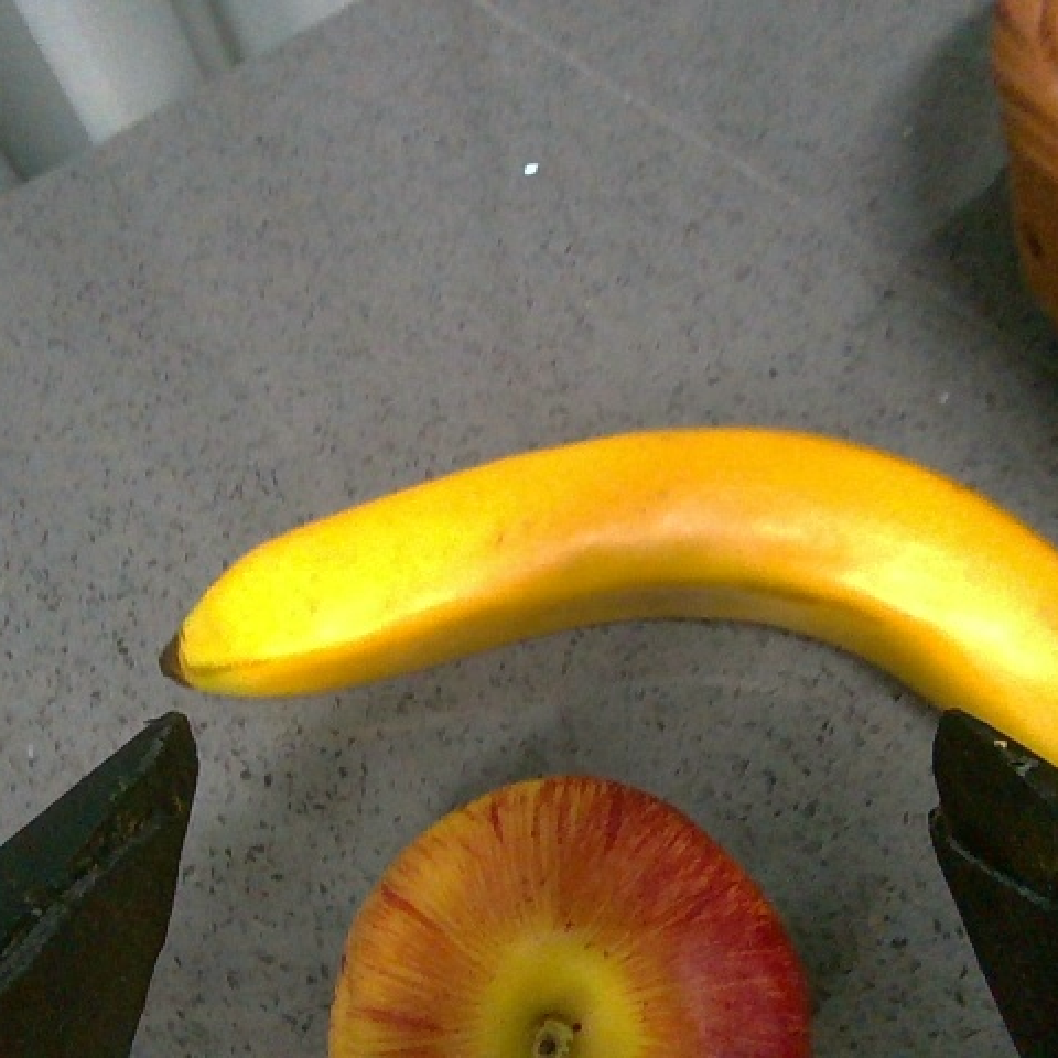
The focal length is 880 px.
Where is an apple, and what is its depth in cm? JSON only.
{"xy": [569, 929], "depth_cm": 11.0}
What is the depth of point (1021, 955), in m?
0.083
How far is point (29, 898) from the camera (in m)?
0.069
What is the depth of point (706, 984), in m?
0.105
